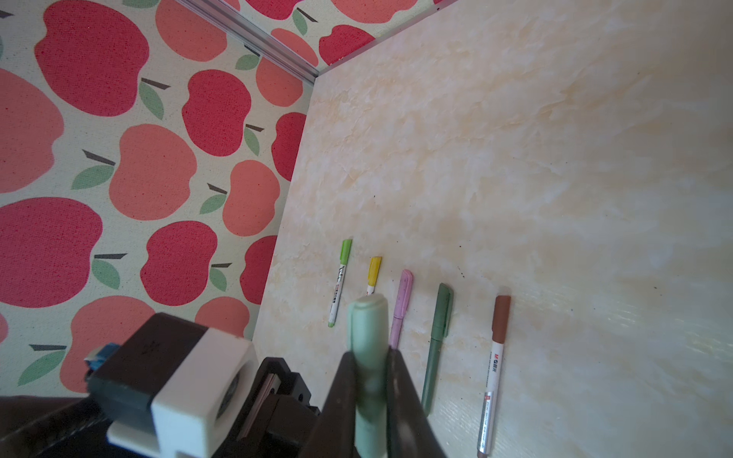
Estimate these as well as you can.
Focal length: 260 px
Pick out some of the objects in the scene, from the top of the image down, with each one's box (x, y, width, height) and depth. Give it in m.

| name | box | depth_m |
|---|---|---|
| green and white marker | [328, 239, 24, 88] | 0.441 |
| yellow marker | [366, 256, 16, 39] | 0.380 |
| pink marker | [389, 269, 24, 81] | 0.329 |
| dark green marker | [421, 283, 32, 133] | 0.287 |
| brown and white marker | [477, 295, 34, 163] | 0.246 |

